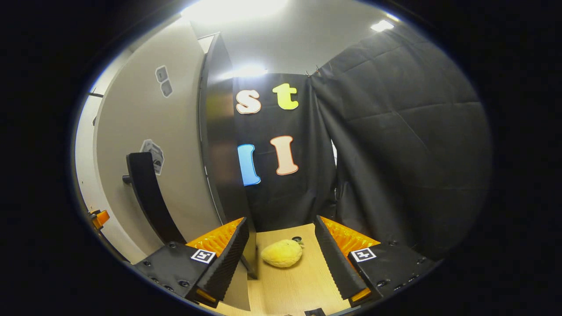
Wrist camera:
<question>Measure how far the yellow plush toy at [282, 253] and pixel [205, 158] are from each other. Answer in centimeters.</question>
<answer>49.2 cm</answer>
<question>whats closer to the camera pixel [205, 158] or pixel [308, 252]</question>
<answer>pixel [205, 158]</answer>
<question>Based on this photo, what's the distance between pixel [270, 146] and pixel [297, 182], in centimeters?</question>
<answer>35.7 cm</answer>
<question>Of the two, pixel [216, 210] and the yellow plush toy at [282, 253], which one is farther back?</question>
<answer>the yellow plush toy at [282, 253]</answer>
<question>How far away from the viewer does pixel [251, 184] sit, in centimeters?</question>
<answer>90.1 cm</answer>
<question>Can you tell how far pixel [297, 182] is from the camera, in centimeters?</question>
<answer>102.8 cm</answer>
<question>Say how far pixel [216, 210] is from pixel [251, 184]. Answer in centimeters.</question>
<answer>62.2 cm</answer>
